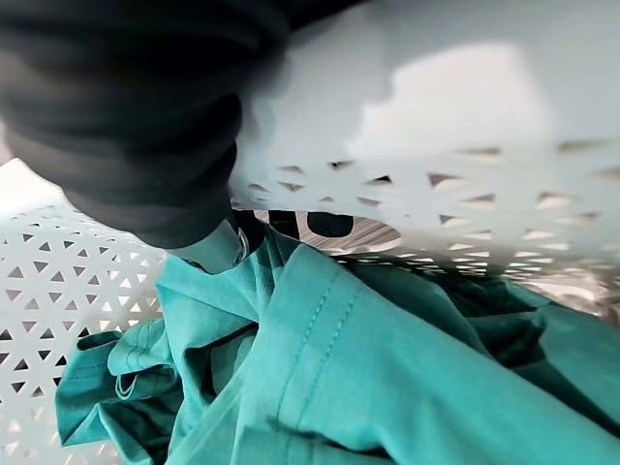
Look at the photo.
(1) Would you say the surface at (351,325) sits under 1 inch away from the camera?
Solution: No.
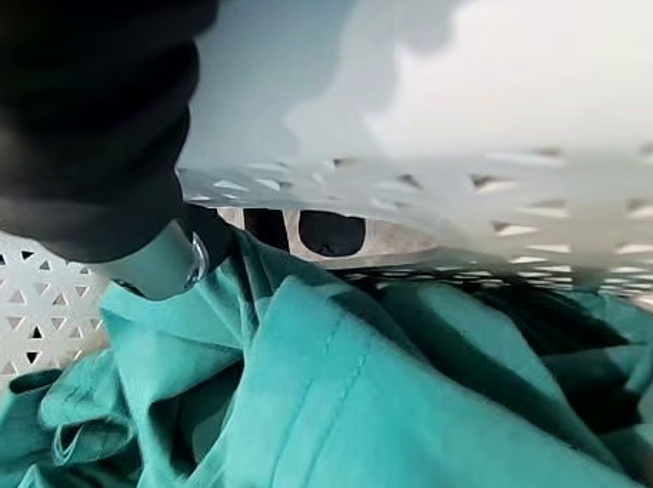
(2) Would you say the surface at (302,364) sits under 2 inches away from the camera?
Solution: No.
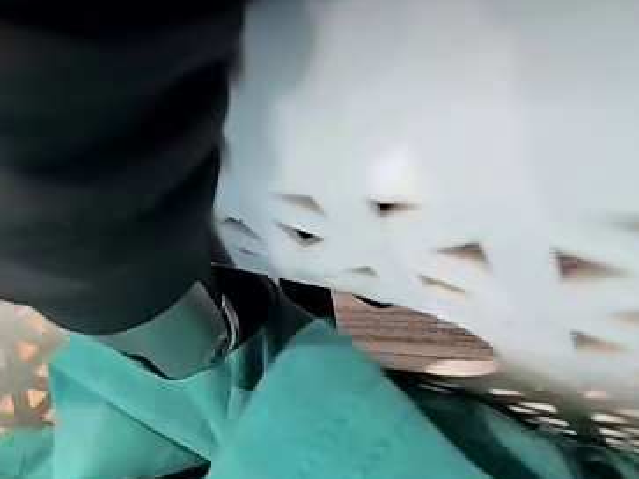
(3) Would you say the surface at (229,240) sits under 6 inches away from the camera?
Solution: Yes.
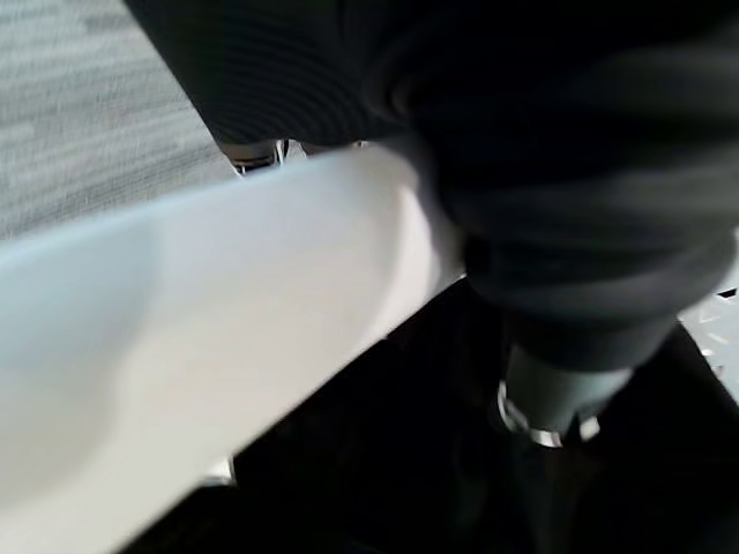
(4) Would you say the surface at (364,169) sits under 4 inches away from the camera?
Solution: Yes.
